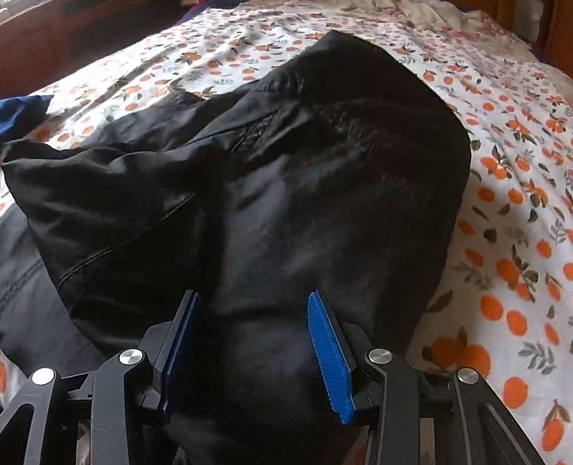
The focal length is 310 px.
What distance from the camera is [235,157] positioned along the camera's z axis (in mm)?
165

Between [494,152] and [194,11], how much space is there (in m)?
1.164

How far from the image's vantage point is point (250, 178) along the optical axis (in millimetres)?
160

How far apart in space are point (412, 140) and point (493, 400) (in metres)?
0.176

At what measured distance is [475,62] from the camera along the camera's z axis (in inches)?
23.05

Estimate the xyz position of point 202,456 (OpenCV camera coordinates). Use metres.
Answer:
(-0.029, 0.085, 0.089)

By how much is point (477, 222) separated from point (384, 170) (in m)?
0.142

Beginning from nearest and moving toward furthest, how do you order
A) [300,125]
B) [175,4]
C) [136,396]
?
[136,396], [300,125], [175,4]

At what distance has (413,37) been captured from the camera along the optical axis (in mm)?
683

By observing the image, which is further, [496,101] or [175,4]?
[175,4]

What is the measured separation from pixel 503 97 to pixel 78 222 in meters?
0.673

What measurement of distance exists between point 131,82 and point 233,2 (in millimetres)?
866

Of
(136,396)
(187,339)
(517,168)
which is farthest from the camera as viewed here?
(517,168)

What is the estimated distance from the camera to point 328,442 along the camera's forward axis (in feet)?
0.319

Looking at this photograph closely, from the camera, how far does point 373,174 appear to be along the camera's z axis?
0.556 feet

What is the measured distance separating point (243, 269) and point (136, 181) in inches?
2.69

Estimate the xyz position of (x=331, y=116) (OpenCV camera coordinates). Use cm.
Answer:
(3.0, -7.3, 18.4)

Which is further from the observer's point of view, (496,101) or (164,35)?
(164,35)

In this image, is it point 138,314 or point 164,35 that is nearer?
point 138,314

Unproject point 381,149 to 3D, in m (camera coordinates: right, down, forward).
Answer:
(0.060, -0.051, 0.180)

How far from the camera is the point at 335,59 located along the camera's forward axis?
19.5cm

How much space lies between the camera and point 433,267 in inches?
6.54

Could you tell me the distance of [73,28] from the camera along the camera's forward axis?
33.19 inches
